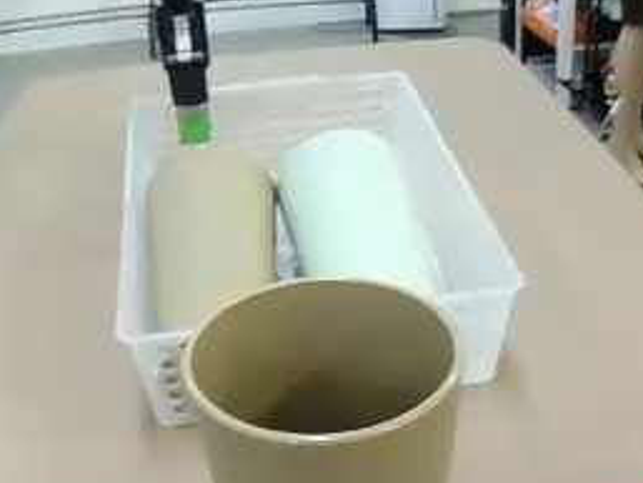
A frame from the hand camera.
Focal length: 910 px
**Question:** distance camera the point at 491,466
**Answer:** 45.1 cm

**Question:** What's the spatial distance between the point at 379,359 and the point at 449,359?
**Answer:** 4.1 cm

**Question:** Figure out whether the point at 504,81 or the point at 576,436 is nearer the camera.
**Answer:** the point at 576,436

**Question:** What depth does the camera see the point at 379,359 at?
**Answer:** 31.6 cm

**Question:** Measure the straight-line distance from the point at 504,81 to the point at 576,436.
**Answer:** 57.3 cm

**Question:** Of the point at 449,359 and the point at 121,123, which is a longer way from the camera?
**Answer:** the point at 121,123

